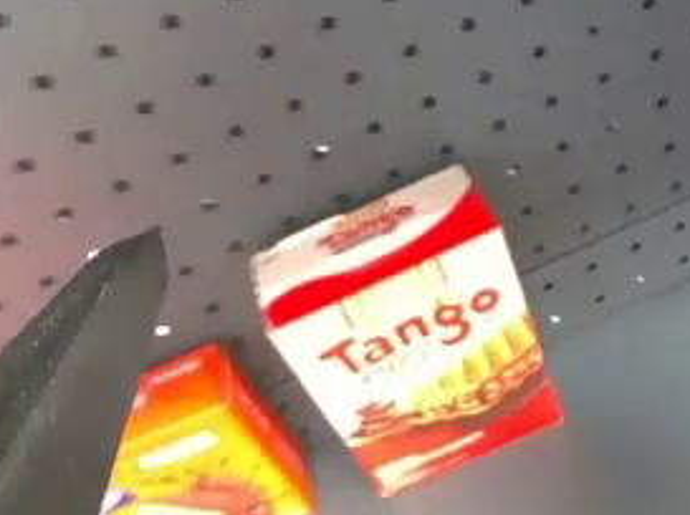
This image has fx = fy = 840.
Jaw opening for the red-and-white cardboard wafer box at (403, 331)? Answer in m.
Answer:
0.088 m
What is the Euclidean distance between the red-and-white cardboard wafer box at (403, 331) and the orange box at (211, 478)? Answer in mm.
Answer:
105 mm
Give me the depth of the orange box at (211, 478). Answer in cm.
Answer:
34.1 cm
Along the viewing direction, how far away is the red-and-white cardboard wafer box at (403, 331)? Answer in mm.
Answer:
308 mm
